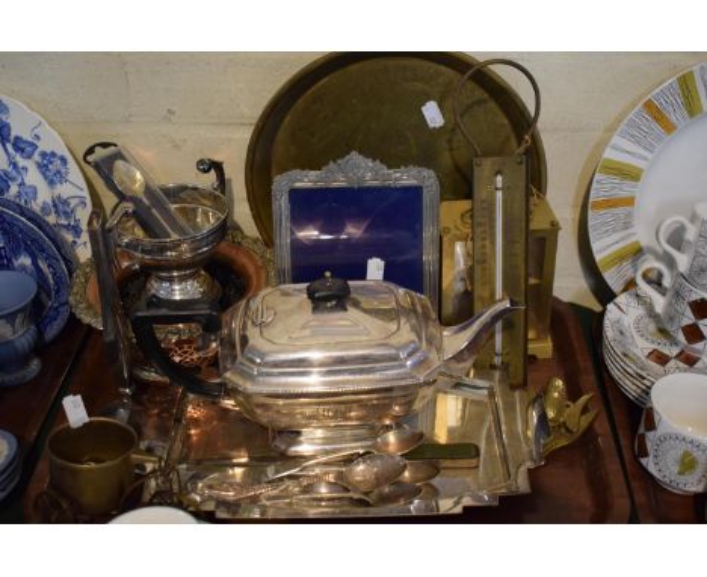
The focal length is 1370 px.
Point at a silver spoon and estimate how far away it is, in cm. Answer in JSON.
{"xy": [379, 446], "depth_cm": 113.6}
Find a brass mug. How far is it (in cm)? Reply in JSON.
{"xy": [92, 464], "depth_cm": 109.3}
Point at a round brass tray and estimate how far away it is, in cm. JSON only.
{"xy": [387, 123], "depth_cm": 127.0}
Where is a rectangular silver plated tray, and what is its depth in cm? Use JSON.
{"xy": [438, 423], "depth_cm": 117.7}
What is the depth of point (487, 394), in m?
1.203
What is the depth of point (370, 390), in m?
1.088
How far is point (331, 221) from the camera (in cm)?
123.4
